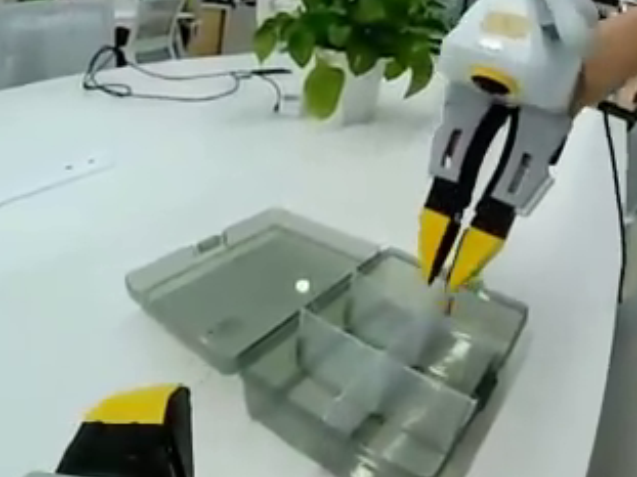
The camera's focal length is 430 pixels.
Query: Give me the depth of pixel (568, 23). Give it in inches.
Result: I'd estimate 6 inches.
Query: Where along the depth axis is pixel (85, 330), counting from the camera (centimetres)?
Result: 27 centimetres.
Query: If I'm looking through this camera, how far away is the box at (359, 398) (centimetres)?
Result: About 23 centimetres from the camera.
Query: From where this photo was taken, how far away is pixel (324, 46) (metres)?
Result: 0.66 metres.
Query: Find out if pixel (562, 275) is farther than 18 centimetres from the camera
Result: yes
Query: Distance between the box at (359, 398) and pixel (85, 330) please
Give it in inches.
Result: Around 8 inches, point to point.
